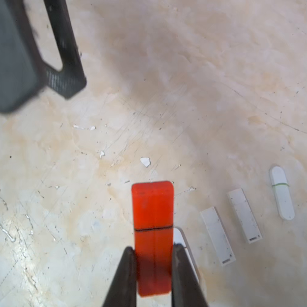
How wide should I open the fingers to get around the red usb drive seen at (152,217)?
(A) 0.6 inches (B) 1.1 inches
(A) 0.6 inches

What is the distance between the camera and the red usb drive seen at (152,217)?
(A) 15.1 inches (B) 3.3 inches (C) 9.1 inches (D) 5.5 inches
(B) 3.3 inches

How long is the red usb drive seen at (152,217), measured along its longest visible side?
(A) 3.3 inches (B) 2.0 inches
(B) 2.0 inches

